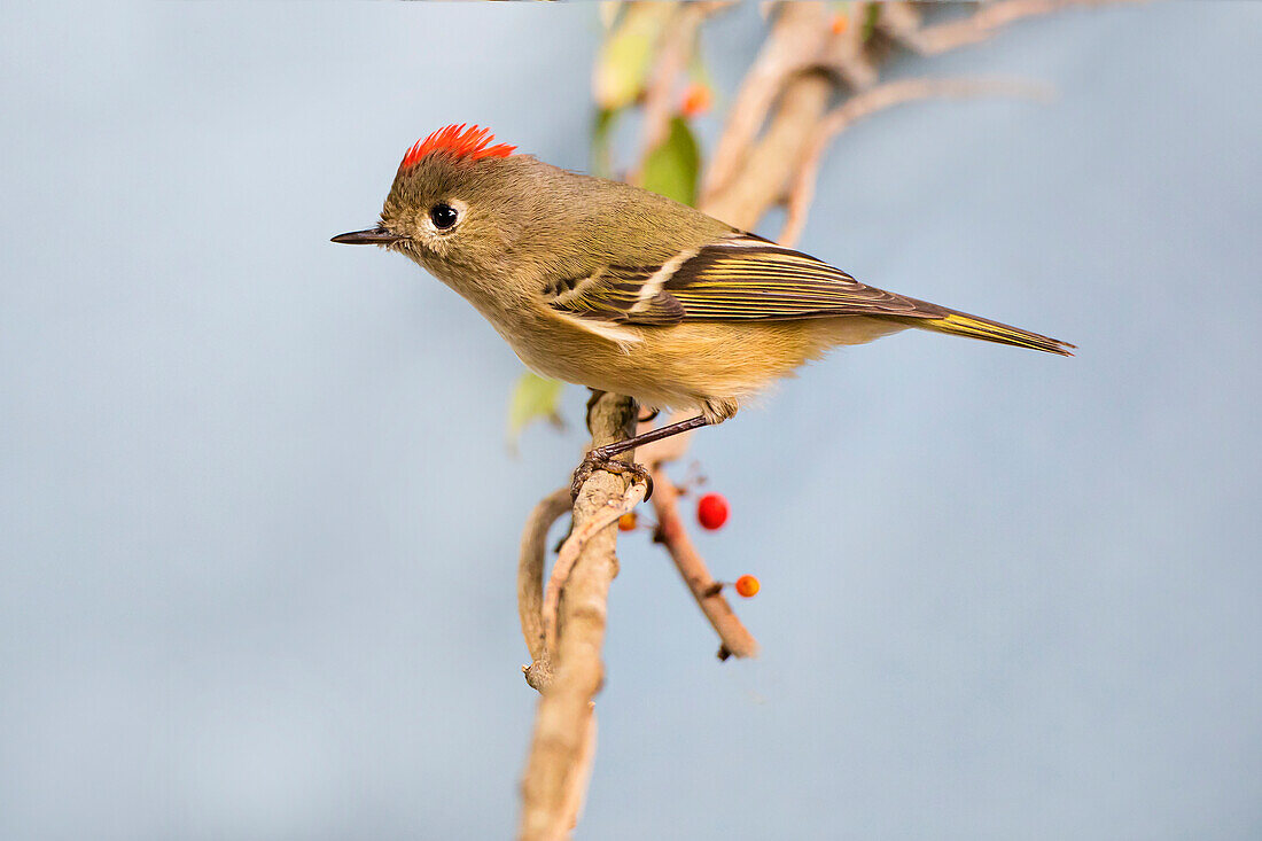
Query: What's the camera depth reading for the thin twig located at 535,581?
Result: 0.184 metres
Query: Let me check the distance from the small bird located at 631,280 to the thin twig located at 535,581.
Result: 0.046 metres
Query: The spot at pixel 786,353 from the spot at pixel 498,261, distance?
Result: 0.044 metres
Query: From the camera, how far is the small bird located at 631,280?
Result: 0.205 metres
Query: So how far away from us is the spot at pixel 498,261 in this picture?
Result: 0.205 metres
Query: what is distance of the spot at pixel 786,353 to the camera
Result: 0.214 metres
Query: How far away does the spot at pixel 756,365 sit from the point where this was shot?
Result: 0.211 metres
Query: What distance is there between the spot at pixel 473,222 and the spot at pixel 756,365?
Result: 0.045 metres
